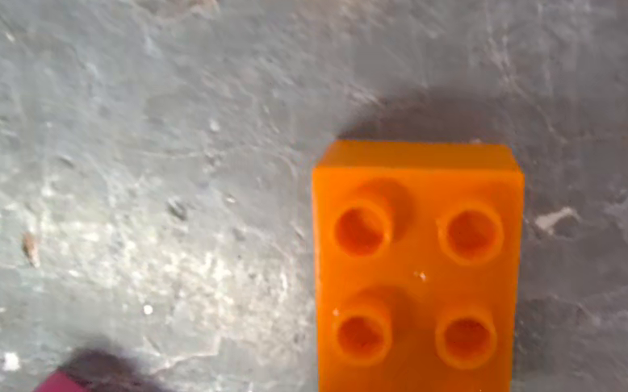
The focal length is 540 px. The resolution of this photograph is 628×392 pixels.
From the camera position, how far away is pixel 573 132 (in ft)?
0.296

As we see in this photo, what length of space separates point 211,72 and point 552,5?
0.061 m

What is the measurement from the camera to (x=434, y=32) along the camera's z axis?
9.1 centimetres

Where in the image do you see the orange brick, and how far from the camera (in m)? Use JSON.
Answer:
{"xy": [417, 298], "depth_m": 0.083}

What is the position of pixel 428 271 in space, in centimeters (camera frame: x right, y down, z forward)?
(1.8, 1.1, 8.2)

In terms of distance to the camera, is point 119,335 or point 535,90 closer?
point 535,90

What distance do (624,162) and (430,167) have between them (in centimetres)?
4.0

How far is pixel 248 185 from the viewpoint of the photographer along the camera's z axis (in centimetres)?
10.6

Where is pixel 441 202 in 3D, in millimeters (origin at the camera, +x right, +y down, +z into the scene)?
(19, 1, 79)

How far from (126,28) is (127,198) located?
0.029m

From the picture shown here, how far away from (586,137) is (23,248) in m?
0.109

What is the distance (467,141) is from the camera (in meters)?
0.095

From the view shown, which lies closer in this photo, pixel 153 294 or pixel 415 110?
pixel 415 110

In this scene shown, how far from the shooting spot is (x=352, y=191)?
0.081 m

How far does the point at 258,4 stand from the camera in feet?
0.316

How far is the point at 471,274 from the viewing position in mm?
80

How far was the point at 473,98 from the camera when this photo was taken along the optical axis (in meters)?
0.093
